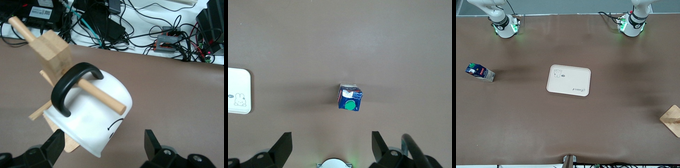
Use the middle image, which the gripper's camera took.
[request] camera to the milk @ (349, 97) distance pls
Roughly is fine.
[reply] 429 millimeters
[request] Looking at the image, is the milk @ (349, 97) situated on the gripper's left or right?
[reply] right
